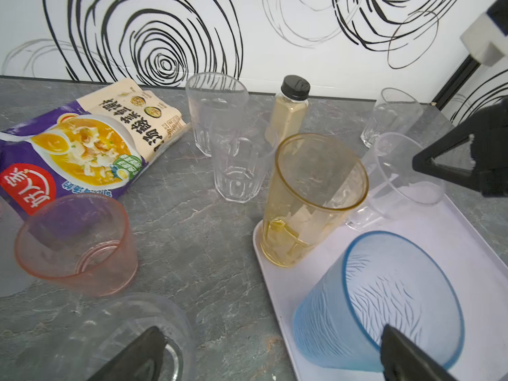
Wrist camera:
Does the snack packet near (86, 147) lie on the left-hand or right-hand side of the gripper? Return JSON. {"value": "left"}
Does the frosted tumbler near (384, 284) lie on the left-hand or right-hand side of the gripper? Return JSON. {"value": "right"}
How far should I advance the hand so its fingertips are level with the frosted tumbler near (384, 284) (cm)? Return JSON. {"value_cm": 8.9}
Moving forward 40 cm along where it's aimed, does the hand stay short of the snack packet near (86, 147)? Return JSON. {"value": false}
